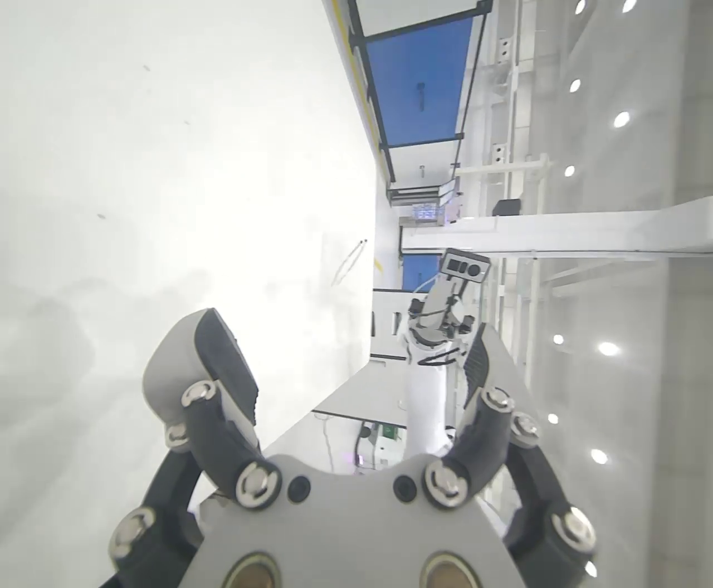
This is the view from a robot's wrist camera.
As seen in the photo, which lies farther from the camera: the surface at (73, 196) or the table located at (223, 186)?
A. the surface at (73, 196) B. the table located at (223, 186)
B
